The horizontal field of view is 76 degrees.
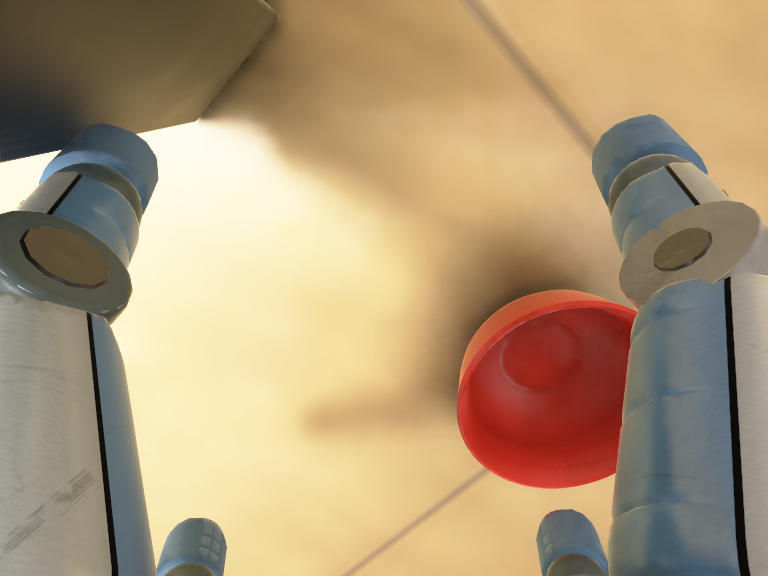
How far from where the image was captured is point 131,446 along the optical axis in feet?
0.20

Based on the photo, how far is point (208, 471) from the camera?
10.64 inches

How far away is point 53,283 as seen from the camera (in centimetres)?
6.8

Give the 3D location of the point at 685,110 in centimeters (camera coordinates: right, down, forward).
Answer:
(12.4, -7.3, 20.3)

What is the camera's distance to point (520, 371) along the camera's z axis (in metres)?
0.24

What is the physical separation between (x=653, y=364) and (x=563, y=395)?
0.19 m

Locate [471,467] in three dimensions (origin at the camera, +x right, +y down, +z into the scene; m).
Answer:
(0.048, 0.099, 0.273)

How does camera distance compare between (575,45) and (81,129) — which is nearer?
(81,129)

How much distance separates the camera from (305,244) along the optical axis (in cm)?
22.2

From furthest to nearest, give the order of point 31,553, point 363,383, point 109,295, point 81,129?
point 363,383
point 81,129
point 109,295
point 31,553

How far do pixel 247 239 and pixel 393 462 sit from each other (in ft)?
0.47

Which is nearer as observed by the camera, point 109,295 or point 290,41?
point 109,295

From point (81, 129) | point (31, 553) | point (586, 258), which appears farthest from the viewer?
point (586, 258)

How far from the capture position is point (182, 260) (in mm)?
224

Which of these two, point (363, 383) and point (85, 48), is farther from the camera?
point (363, 383)

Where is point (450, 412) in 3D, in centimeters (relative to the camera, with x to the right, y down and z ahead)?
(3.5, 6.5, 25.8)

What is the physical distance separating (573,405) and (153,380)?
209 millimetres

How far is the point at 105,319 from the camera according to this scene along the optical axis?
72 millimetres

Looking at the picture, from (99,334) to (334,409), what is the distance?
0.20 meters

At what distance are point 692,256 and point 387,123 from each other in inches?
5.96

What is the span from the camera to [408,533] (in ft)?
0.95

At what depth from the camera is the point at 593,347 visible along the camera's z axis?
0.767ft

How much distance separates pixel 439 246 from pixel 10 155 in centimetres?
16.1
